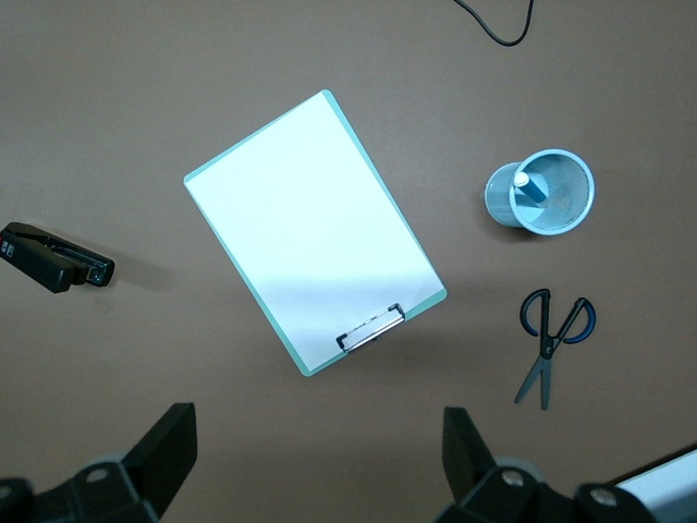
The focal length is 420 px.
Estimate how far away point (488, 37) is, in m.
0.52
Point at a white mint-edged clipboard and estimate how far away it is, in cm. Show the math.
Position in the image: (296, 202)
Edge pixels: (254, 132), (376, 336)
Apparent span = √((376 - 254)² + (336 - 132)²) = 238 px
Actual span ≈ 30.6 cm
Distance = focal length · actual span / apparent span = 420 · 30.6 / 238 = 54.0 cm
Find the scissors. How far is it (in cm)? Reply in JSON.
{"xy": [540, 369], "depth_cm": 55.6}
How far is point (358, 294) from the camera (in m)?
0.55
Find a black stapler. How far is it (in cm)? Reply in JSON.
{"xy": [54, 262], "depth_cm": 47.9}
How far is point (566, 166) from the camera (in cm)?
45.7
